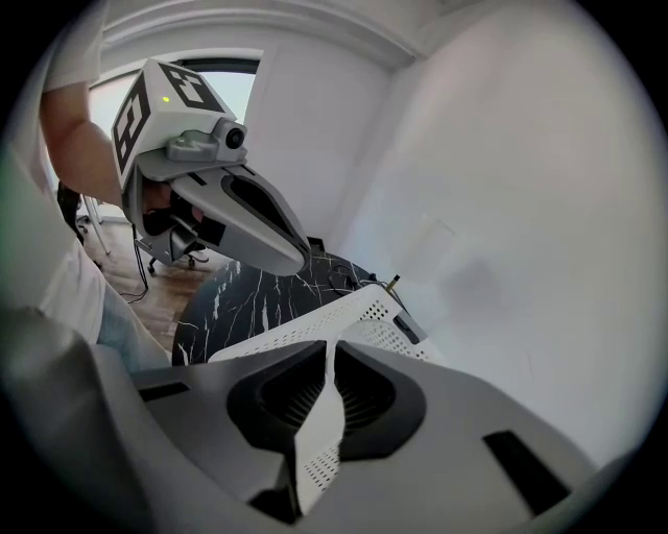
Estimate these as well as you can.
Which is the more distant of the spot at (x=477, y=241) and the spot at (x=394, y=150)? the spot at (x=394, y=150)
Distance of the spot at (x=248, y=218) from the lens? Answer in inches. approximately 3.6 inches
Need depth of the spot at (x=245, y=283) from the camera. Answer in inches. approximately 19.1 inches
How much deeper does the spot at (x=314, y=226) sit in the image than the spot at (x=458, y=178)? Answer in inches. approximately 55.1 inches
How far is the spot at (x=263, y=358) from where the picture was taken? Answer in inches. approximately 2.8 inches
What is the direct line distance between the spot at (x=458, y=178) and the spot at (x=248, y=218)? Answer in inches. approximately 27.4 inches
